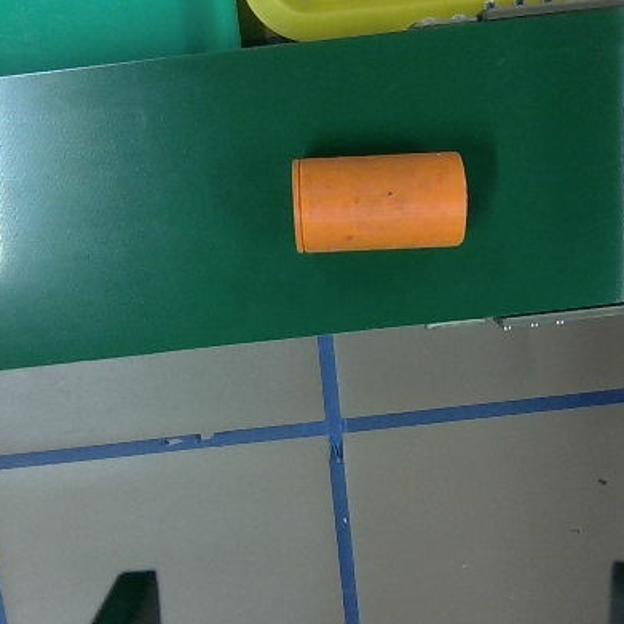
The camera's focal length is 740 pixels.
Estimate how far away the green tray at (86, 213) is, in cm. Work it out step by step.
Real size ≈ 14.5 cm
Opposite edges: (208, 54), (238, 340)
Size in pixels = √((238 − 208)² + (340 − 54)²) = 288 px
Depth = focal length × real size / size in pixels = 740 × 14.5 / 288 = 37.3 cm
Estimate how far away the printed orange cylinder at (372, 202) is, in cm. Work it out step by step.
Real size ≈ 8.0 cm
Opposite edges: (295, 206), (467, 198)
Size in pixels = √((467 − 295)² + (206 − 198)²) = 172 px
Depth = focal length × real size / size in pixels = 740 × 8.0 / 172 = 34.4 cm
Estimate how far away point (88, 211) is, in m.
0.381
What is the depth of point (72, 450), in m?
0.488
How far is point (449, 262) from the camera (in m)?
0.390
